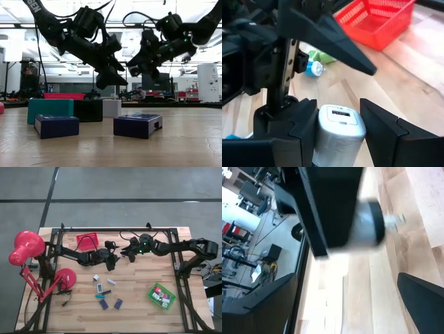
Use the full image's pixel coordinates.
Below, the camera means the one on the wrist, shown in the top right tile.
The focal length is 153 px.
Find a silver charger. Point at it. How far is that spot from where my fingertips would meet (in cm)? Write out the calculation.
Where the fingertips would meet: at (341, 107), depth ≈ 10.9 cm
Silver charger: at (339, 127), depth ≈ 8.6 cm
Ahead = object depth − fingertip depth = 8.6 − 10.9 = -2.3 cm
Right of the fingertips ≈ -0.4 cm
Down from the fingertips ≈ 0.7 cm
Straight-line distance = √(ahead² + right² + down²) = √((-2.3)² + (-0.4)² + 0.7²) = 2.4 cm
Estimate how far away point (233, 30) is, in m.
0.138
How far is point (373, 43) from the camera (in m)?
0.301
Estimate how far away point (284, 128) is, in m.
0.066
